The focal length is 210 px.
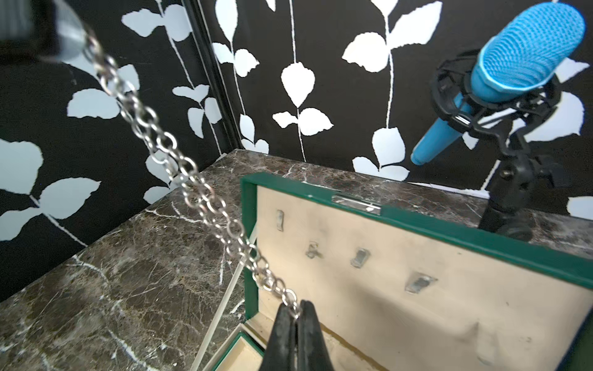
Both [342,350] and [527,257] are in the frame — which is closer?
[527,257]

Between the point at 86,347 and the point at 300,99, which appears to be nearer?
the point at 86,347

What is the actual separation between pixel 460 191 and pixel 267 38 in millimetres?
537

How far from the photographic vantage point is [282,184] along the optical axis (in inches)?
6.80

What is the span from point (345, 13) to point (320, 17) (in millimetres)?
53

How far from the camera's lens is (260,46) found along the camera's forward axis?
0.521 m

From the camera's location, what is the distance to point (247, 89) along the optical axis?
24.47 inches

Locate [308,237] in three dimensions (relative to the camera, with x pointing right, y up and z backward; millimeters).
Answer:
(13, -39, -183)

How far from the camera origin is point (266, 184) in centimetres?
17.6

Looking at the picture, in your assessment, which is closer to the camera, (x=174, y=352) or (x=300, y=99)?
(x=174, y=352)

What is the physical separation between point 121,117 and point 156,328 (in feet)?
1.504

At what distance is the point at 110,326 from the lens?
12.82 inches

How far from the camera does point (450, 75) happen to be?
0.639 ft

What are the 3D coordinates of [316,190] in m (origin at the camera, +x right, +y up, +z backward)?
(0.018, 0.000, -0.160)

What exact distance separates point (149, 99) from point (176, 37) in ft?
0.565

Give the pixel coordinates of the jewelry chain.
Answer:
(180, 166)

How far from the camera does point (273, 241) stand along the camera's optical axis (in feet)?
0.678

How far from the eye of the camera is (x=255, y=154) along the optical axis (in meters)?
0.687
